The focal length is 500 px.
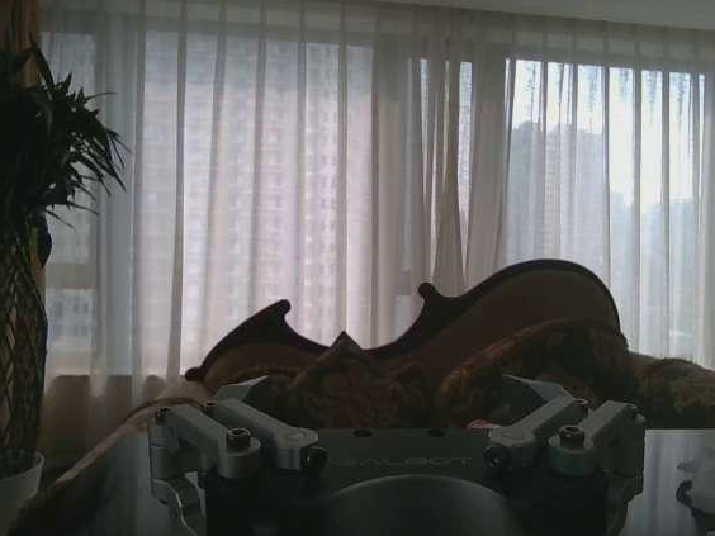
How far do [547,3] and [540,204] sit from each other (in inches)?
37.42

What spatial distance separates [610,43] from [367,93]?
4.457 feet

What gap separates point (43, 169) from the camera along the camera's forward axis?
5.336 ft

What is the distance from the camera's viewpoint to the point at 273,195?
2438mm

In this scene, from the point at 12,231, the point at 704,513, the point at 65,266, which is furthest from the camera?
the point at 65,266

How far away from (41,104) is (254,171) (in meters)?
1.07

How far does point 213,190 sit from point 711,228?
2.67 meters

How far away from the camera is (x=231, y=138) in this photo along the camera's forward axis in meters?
2.42

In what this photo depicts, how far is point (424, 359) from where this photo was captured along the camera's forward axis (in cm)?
185.8

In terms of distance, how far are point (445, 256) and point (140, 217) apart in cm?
149.2

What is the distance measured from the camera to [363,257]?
2486 millimetres

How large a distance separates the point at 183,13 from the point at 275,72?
508mm

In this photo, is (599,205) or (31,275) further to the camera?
(599,205)

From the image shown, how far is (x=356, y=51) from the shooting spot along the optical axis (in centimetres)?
248.0

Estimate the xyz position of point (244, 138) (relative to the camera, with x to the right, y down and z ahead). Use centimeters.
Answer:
(-54.8, -62.6, 242.2)

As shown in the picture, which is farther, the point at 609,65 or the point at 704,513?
the point at 609,65

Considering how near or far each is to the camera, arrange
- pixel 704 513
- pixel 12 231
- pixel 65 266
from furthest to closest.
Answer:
pixel 65 266
pixel 12 231
pixel 704 513

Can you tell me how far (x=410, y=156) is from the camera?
2.51 m

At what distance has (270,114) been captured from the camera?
2.44 meters

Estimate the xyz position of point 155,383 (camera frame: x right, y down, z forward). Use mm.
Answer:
(-958, 547, 2366)

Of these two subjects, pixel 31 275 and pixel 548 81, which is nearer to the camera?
pixel 31 275

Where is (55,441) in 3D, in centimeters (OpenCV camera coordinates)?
(-142.5, 81.9, 234.5)

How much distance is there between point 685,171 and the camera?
8.821 ft
